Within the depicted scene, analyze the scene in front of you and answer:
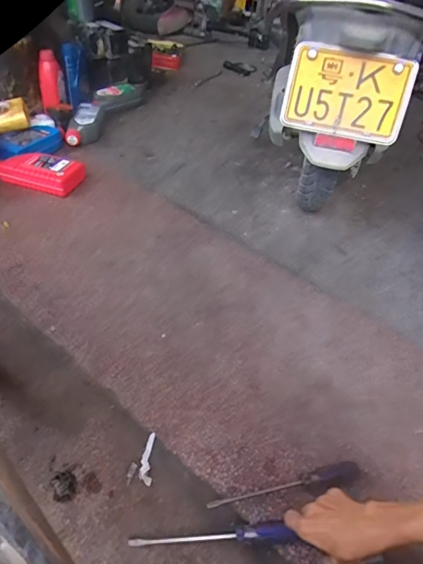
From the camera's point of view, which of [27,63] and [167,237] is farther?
[27,63]

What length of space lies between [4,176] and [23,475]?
2.533 ft

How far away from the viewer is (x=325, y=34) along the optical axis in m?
0.787

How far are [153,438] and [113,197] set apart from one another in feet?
2.204

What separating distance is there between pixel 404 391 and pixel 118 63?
1.378 meters

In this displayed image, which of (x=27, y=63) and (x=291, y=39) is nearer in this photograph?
(x=291, y=39)

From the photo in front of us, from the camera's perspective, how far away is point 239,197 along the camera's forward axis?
1.191 meters

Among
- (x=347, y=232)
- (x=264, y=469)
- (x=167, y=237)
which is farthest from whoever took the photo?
(x=347, y=232)

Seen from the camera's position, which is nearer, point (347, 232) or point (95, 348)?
point (95, 348)

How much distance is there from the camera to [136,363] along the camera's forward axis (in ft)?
2.443

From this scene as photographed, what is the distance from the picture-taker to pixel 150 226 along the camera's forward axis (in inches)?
41.03

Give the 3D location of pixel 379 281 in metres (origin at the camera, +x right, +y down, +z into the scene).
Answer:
(0.404, -0.002, 0.998)

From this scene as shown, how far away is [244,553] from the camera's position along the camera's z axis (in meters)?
0.573

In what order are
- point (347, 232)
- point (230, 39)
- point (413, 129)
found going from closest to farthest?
point (347, 232) → point (413, 129) → point (230, 39)

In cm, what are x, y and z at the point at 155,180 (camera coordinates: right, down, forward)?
(-16.2, -29.3, 119.3)

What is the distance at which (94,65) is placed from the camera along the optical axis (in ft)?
4.720

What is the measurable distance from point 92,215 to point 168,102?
2.618 feet

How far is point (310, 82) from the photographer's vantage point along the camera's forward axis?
0.807 meters

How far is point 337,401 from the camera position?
29.62 inches

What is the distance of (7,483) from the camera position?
0.706 ft

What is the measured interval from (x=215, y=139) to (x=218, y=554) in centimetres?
120.1

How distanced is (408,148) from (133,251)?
1.076 m

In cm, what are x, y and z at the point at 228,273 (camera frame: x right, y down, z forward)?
(3.9, -1.9, 96.3)
